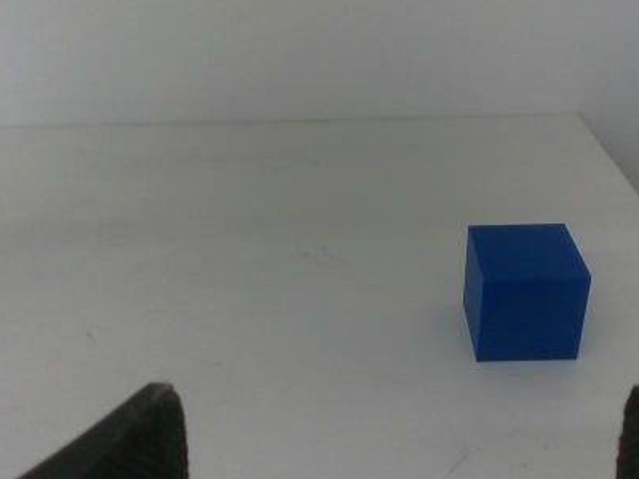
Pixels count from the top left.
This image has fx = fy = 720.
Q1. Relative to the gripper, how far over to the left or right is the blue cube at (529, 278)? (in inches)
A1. Maybe 2.7 in right.

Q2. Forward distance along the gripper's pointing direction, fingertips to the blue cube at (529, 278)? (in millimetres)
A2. Still 212 mm.

